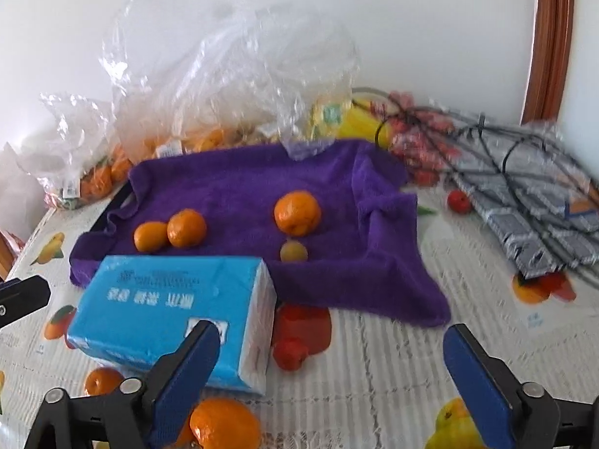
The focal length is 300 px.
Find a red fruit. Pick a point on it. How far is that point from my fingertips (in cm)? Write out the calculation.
Where the fingertips would meet: at (333, 326), depth ≈ 12.9 cm
Red fruit: at (291, 352), depth ≈ 19.2 cm
Ahead = object depth - fingertip depth = 19.2 - 12.9 = 6.3 cm
Right of the fingertips ≈ -2.8 cm
Down from the fingertips ≈ 3.7 cm
Straight-line distance = √(ahead² + right² + down²) = √(6.3² + (-2.8)² + 3.7²) = 7.8 cm
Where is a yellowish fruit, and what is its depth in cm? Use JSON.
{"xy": [294, 251], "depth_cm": 25.2}
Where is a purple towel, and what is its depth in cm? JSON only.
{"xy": [364, 262], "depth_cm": 22.1}
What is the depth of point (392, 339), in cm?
21.5
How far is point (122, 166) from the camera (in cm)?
39.8
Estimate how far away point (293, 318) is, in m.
0.232
